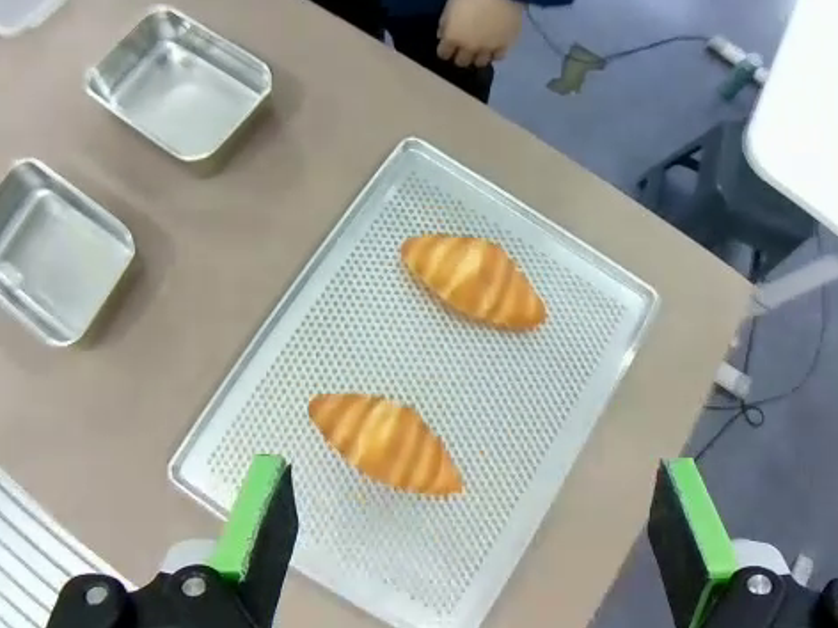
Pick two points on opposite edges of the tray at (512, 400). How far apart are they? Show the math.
Real span: about 31.0 cm
Edges: (279, 302), (561, 484)
Apparent span = sqrt((561 - 279)^2 + (484 - 302)^2) = 336 px
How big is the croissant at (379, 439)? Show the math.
Real span: about 13.1 cm
Edges: (310, 416), (455, 465)
Apparent span = sqrt((455 - 310)^2 + (465 - 416)^2) = 153 px
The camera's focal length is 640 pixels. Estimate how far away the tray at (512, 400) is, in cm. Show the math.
Distance = focal length * real span / apparent span = 640 * 31.0 / 336 = 59.0 cm
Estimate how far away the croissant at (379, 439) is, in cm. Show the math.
Distance = focal length * real span / apparent span = 640 * 13.1 / 153 = 54.8 cm
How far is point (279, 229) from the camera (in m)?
0.597
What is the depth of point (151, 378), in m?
0.536
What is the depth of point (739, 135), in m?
1.311
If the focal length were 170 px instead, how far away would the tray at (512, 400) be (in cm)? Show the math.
Distance = focal length * real span / apparent span = 170 * 31.0 / 336 = 15.7 cm
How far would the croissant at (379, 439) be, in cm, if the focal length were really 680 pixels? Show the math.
Distance = focal length * real span / apparent span = 680 * 13.1 / 153 = 58.2 cm
